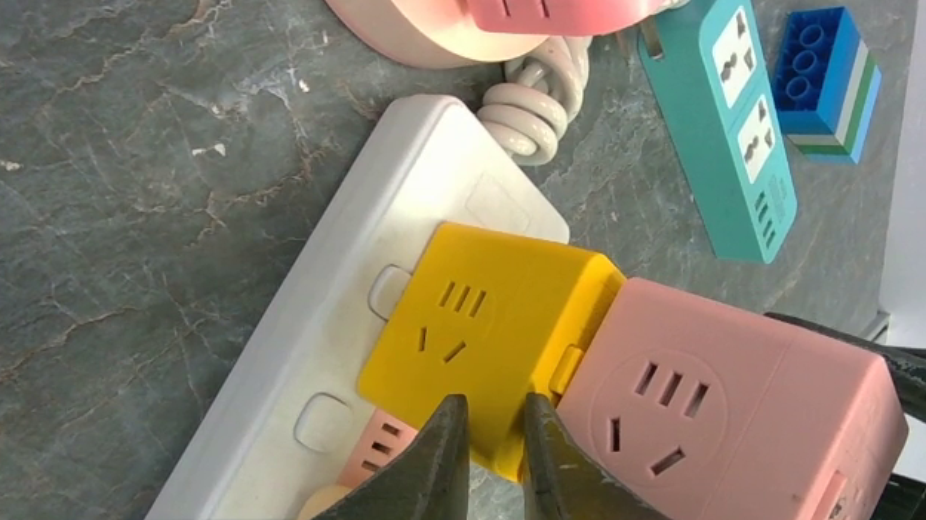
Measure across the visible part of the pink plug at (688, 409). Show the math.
Physical size ≈ 7.0 cm
Edge pixels: (577, 370), (887, 479)
Apparent size = √((887 - 577)² + (479 - 370)²) = 329 px
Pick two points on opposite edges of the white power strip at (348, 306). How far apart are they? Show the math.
Physical size ≈ 15.0 cm
Edge pixels: (148, 514), (501, 149)
Apparent size = √((501 - 148)² + (514 - 149)²) = 508 px
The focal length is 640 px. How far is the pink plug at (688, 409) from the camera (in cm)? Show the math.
Depth = focal length · physical size / apparent size = 640 · 7.0 / 329 = 13.6 cm
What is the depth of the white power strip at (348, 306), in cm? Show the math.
Depth = focal length · physical size / apparent size = 640 · 15.0 / 508 = 18.9 cm
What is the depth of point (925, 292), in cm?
68.0
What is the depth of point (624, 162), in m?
0.303
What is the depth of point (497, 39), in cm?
19.5
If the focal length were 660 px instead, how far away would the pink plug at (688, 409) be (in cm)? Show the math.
Depth = focal length · physical size / apparent size = 660 · 7.0 / 329 = 14.0 cm
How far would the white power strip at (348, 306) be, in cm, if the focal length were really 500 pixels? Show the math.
Depth = focal length · physical size / apparent size = 500 · 15.0 / 508 = 14.8 cm
